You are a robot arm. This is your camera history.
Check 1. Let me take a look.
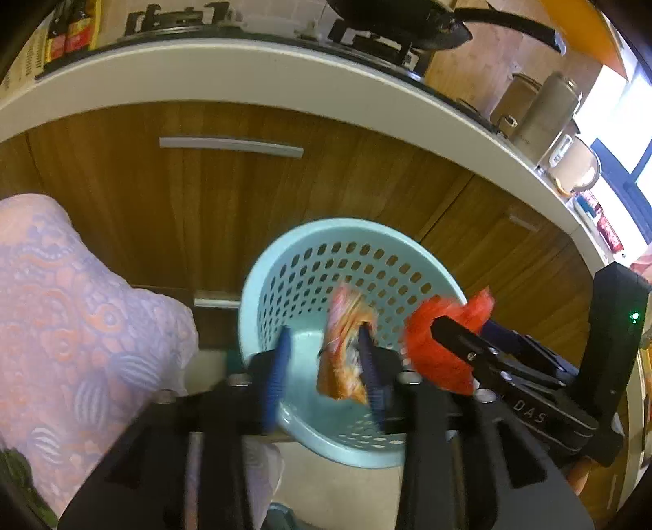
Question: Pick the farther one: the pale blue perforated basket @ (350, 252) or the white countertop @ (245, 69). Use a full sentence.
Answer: Between the pale blue perforated basket @ (350, 252) and the white countertop @ (245, 69), the one lying at greater depth is the pale blue perforated basket.

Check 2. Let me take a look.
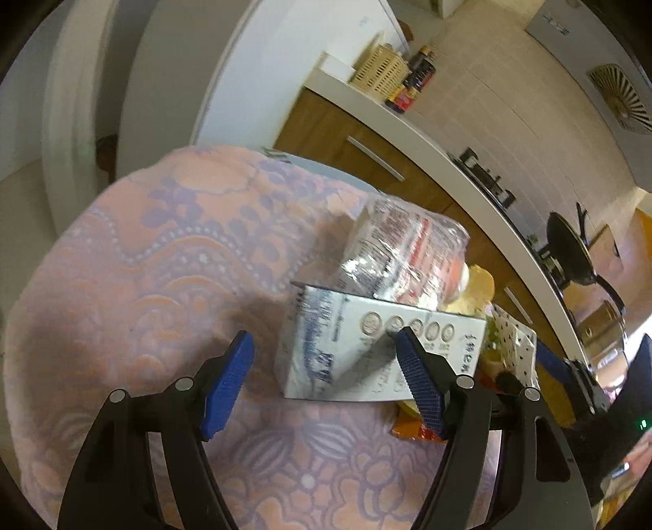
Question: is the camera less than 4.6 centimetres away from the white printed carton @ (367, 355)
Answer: nope

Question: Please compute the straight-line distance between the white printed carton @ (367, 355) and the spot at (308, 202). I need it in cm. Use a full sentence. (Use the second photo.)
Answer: The real-world distance between the white printed carton @ (367, 355) and the spot at (308, 202) is approximately 18.1 centimetres.

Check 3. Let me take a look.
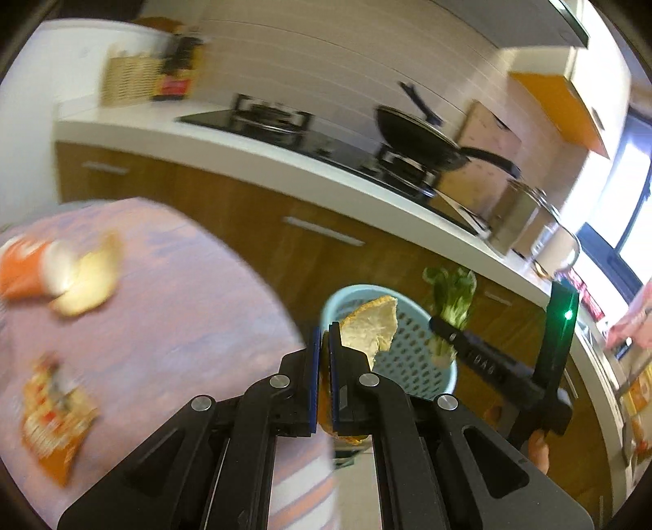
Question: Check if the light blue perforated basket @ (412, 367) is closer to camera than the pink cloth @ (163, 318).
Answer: nope

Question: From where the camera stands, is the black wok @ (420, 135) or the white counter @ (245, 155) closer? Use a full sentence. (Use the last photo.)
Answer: Of the black wok @ (420, 135) and the white counter @ (245, 155), the camera is closer to the white counter.

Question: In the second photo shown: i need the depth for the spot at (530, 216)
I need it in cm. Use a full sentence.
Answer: Seen from the camera, the spot at (530, 216) lies at a depth of 80.3 centimetres.

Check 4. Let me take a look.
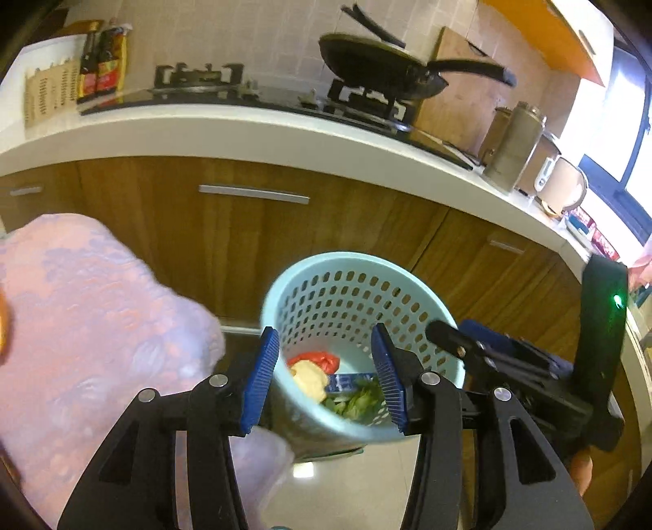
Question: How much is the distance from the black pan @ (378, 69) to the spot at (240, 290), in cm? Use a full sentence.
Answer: The spot at (240, 290) lies at a distance from the black pan @ (378, 69) of about 50.3 centimetres.

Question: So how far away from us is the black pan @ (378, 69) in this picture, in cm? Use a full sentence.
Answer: The camera sees the black pan @ (378, 69) at a depth of 36.0 centimetres.

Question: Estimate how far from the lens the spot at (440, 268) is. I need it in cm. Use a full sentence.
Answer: From the viewpoint of this photo, the spot at (440, 268) is 46.7 centimetres away.

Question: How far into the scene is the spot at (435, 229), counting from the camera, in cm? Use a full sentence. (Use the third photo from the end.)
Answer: Along the camera's viewing axis, the spot at (435, 229) is 20.0 centimetres out.

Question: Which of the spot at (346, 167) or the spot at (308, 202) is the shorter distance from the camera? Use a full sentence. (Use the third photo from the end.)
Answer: Of the spot at (346, 167) and the spot at (308, 202), the camera is closer to the spot at (308, 202).

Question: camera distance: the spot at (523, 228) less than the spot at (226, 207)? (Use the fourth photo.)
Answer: nope

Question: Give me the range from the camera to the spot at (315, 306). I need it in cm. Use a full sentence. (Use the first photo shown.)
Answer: The depth of the spot at (315, 306) is 41.3 centimetres.

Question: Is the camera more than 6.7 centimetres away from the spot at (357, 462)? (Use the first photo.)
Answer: yep

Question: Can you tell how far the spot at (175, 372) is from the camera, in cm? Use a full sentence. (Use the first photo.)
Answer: Relative to the camera, the spot at (175, 372) sits at a depth of 15.3 centimetres.

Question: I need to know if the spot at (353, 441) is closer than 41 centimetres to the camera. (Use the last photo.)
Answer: yep

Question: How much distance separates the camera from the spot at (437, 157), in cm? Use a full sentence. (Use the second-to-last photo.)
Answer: The depth of the spot at (437, 157) is 54.1 centimetres.

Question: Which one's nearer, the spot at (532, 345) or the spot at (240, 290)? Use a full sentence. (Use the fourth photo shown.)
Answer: Weighing the spot at (532, 345) against the spot at (240, 290) for camera distance, the nearer is the spot at (532, 345).

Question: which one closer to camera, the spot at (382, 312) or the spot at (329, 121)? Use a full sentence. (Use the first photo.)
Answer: Between the spot at (382, 312) and the spot at (329, 121), the lens is nearest to the spot at (329, 121).

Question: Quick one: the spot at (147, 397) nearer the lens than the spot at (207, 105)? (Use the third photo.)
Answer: yep

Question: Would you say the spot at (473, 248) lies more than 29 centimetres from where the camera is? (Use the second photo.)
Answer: yep

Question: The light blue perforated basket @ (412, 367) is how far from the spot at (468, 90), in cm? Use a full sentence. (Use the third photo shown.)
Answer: The straight-line distance between the spot at (468, 90) and the light blue perforated basket @ (412, 367) is 103.6 centimetres.

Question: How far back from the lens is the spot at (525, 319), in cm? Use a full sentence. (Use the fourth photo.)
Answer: The spot at (525, 319) has a depth from the camera of 60.3 centimetres.

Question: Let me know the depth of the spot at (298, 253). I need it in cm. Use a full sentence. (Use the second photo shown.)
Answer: The range from the camera to the spot at (298, 253) is 20.5 centimetres.

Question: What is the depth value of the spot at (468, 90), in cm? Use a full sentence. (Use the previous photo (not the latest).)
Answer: In camera coordinates, the spot at (468, 90) has a depth of 69.6 centimetres.

